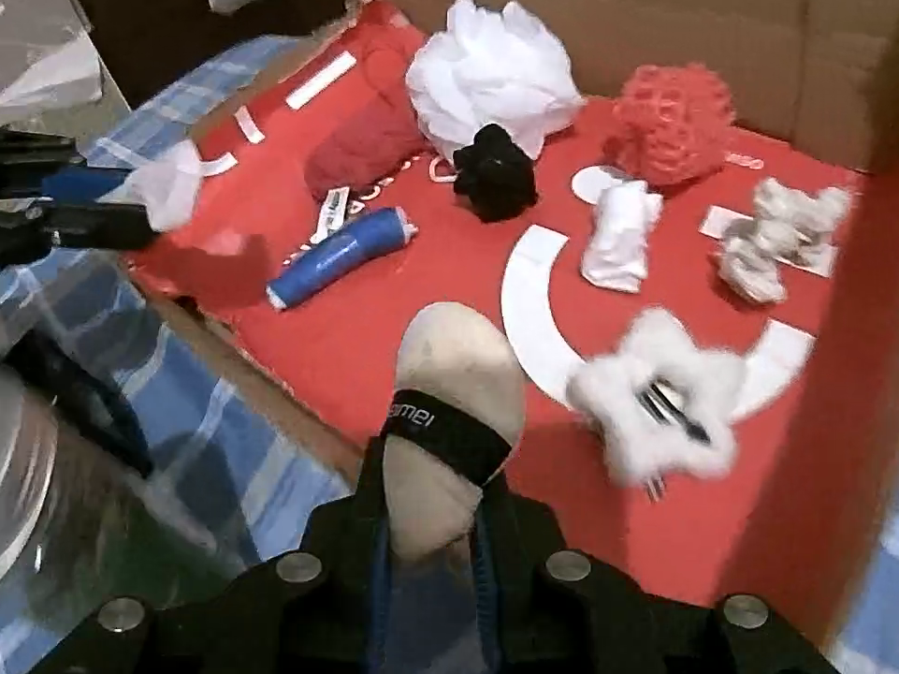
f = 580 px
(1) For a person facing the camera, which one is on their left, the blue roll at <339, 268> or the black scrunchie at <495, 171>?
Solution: The black scrunchie.
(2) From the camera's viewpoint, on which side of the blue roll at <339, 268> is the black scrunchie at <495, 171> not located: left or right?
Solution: Left.
